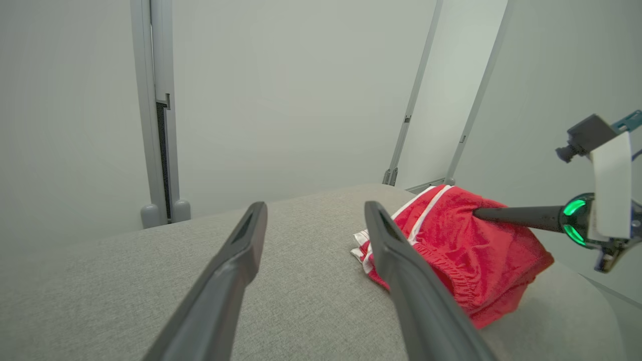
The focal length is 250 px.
> Is pixel <205, 108> less than 100 centimeters from the camera?
A) Yes
B) No
A
> The shorts at <452, 256> and pixel <336, 132>: which one is nearer to the camera?
A) the shorts at <452, 256>
B) pixel <336, 132>
A
> Depth of pixel <433, 56> from the viewer?
A) 201 centimeters
B) 359 centimeters
C) 112 centimeters
D) 63 centimeters
C
> Of pixel <584, 40> and pixel <285, 325>, which sits deeper in the scene?
A) pixel <285, 325>
B) pixel <584, 40>
B
